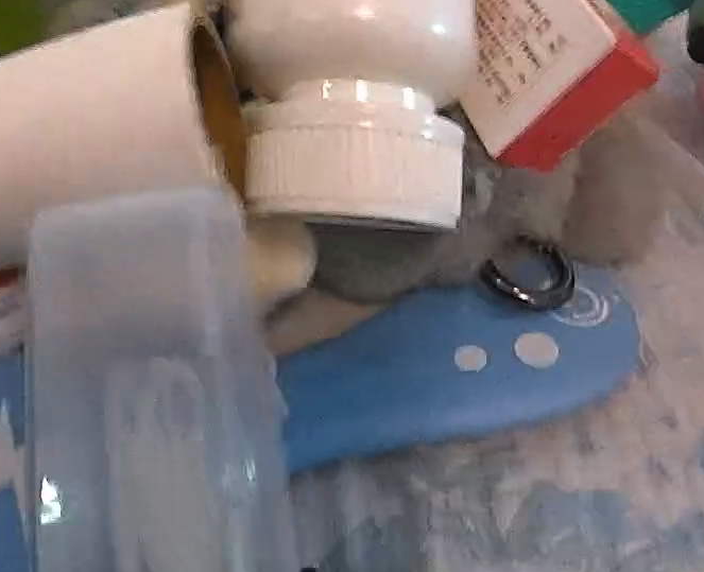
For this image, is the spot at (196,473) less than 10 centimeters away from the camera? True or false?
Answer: true
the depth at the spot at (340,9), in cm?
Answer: The depth is 11.5 centimeters.
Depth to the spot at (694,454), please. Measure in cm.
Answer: It's roughly 14.2 centimeters from the lens.
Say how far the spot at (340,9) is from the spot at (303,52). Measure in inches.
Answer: ~0.4 inches
